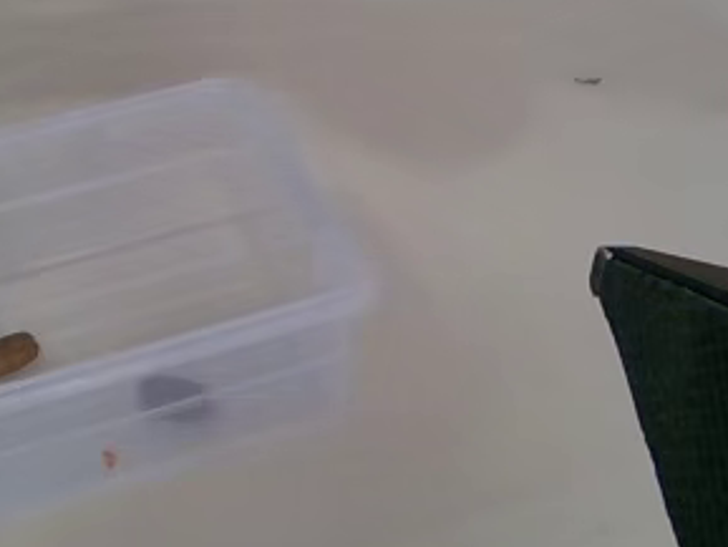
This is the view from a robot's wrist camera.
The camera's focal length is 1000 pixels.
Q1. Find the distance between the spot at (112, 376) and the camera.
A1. 23.6 cm.

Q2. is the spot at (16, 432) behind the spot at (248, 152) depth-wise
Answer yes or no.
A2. No.

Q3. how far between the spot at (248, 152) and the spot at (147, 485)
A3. 13.3 cm.

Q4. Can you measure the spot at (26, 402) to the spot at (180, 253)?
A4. 8.0 cm.

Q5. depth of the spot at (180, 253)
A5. 29.8 cm.

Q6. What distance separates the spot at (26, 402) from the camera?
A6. 23.1 cm.

